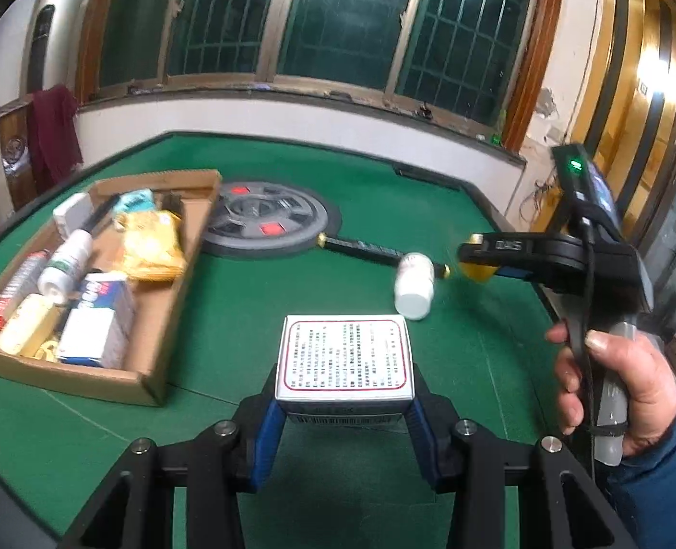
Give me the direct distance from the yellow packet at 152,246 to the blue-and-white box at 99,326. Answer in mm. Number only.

89

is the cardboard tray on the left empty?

No, it has items in it.

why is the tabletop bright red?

It isn't, the tabletop is green.

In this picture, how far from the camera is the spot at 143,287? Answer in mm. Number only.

213

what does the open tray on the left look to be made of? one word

Cardboard

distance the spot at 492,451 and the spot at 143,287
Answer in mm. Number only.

261

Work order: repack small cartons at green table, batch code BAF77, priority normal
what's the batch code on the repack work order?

BAF77

